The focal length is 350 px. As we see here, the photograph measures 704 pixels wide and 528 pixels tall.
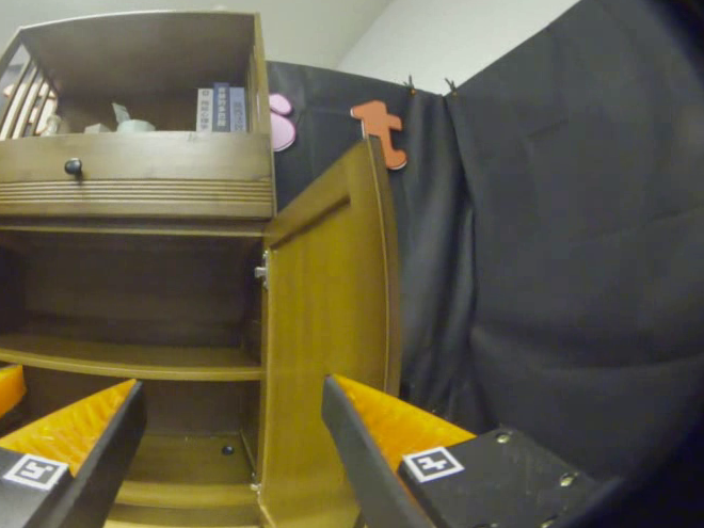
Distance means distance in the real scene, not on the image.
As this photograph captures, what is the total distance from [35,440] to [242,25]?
80.7cm

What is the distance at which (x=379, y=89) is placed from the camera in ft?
3.50

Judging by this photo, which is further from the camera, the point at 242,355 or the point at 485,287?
the point at 485,287

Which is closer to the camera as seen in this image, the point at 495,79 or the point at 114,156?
the point at 114,156

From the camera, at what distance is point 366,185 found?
212mm

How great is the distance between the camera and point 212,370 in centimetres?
43.0

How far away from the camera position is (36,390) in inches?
19.45

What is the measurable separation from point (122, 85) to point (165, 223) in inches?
24.04

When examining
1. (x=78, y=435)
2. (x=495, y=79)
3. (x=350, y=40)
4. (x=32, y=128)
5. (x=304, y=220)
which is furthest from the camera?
(x=350, y=40)

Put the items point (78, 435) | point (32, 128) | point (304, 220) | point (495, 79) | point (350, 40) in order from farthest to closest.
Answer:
point (350, 40) → point (495, 79) → point (32, 128) → point (304, 220) → point (78, 435)

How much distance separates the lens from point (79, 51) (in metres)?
0.44

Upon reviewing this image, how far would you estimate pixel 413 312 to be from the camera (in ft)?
3.11

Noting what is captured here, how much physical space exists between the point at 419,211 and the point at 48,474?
103.6 cm

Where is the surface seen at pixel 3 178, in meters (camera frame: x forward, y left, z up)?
(0.264, 0.456, 0.131)

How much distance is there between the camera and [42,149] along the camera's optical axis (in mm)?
296

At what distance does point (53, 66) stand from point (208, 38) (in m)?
0.41

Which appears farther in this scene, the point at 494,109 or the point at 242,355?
the point at 494,109

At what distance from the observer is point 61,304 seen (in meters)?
0.53

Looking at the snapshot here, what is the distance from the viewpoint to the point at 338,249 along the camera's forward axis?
253 millimetres

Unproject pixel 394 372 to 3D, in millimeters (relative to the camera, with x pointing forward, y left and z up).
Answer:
(189, -28, -70)

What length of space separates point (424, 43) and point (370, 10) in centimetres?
62.1

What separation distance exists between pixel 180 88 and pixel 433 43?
1.24 metres

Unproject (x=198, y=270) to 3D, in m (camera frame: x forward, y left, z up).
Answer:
(0.678, 0.325, -0.018)
